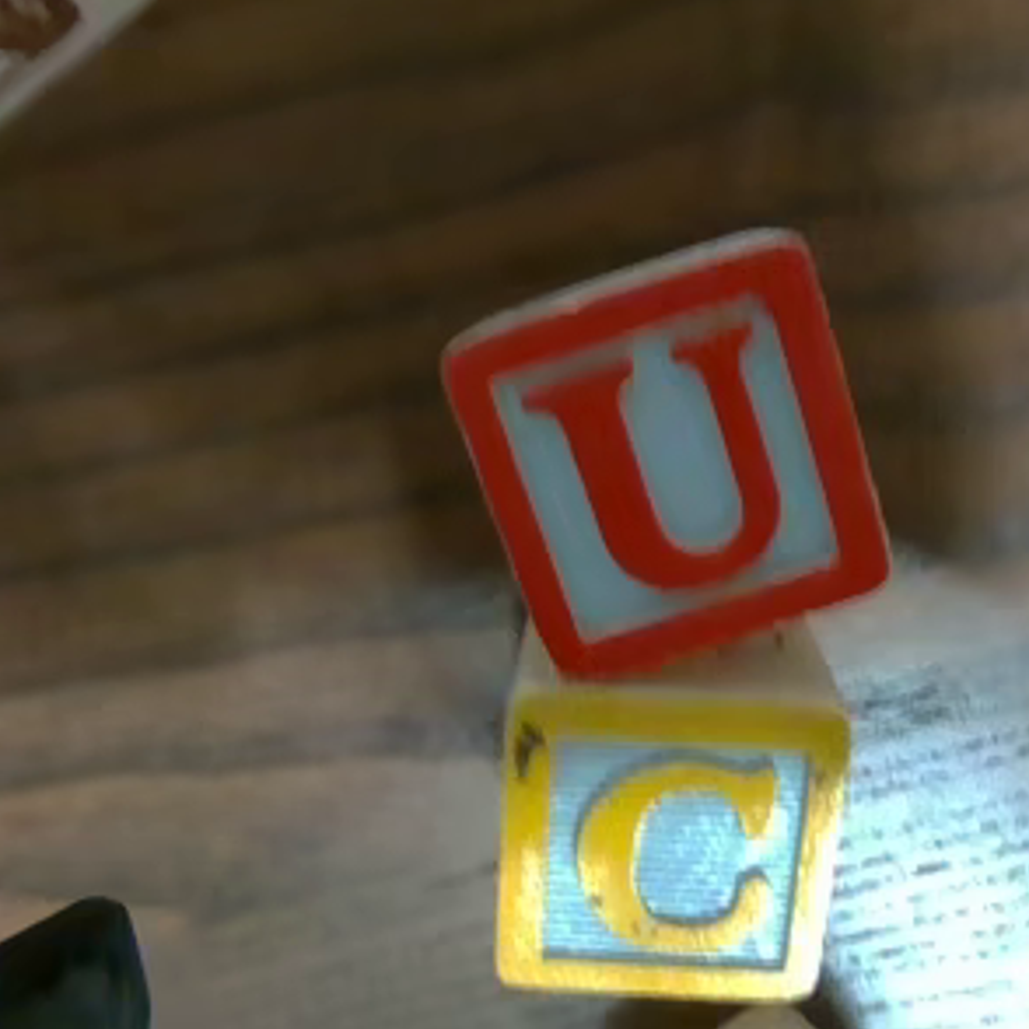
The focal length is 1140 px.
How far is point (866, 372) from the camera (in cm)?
12.0
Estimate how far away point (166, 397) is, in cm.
11.8
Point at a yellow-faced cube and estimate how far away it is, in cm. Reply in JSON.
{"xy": [673, 764], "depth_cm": 9.8}
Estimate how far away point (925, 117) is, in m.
0.11
